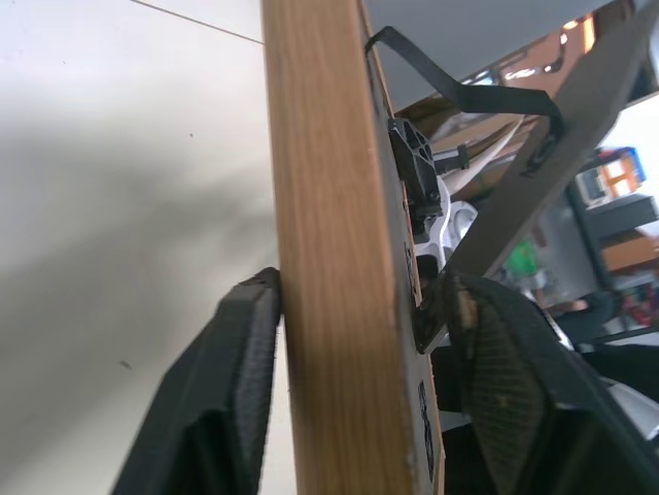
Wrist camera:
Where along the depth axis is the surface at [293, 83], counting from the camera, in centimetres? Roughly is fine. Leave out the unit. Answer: 10
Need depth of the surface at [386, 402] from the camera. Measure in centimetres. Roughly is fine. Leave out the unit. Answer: 8
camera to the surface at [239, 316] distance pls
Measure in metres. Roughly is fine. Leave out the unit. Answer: 0.08
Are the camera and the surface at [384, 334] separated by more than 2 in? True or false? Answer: true
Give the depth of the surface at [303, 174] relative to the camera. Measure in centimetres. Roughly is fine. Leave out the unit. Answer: 10
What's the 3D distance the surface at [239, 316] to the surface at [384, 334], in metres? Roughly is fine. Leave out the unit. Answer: 0.03
